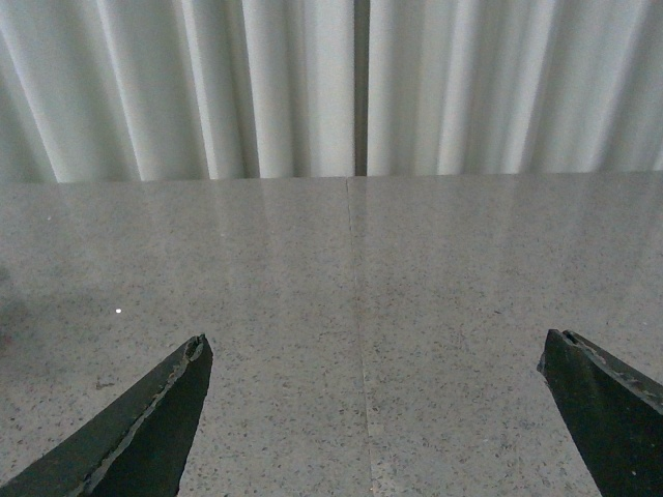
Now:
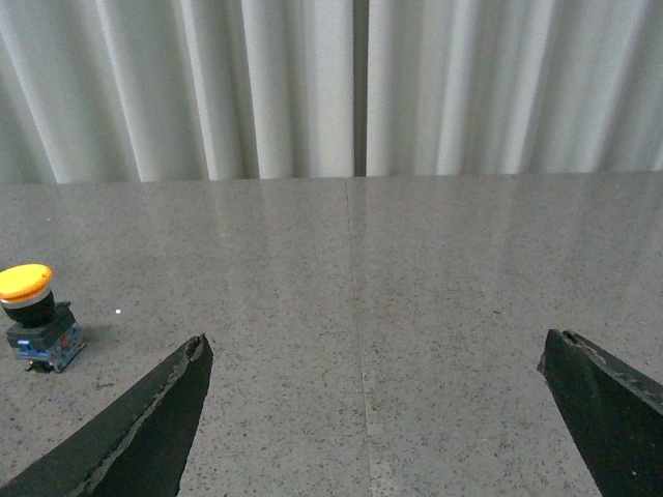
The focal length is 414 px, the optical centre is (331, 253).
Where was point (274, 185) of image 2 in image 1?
[274, 185]
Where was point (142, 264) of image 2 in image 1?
[142, 263]
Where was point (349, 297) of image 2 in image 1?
[350, 297]
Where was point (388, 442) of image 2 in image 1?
[389, 443]
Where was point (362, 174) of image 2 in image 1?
[362, 174]
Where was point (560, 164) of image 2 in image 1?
[562, 164]
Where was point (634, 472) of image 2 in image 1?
on the gripper
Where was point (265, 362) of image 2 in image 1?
[266, 362]
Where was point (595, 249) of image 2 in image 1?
[596, 249]
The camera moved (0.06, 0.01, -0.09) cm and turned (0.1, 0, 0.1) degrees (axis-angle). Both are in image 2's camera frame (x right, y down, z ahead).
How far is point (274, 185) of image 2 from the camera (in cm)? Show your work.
Same point in image 1: (274, 185)
Lens distortion: small
With the camera's turn undone = (274, 185) rotated by (-0.1, 0, -0.1) degrees = (274, 186)
Disparity in y = 186 - 185 = 1 px, too small to triangulate
Depth by eye ≈ 63.6 cm
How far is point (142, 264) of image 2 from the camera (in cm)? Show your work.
Same point in image 1: (142, 263)
Lens distortion: small
With the camera's turn undone = (142, 263) rotated by (-0.1, 0, -0.1) degrees = (142, 264)
Disparity in x = 142 - 142 = 0 px, too small to triangulate
Depth by eye ≈ 44.0 cm
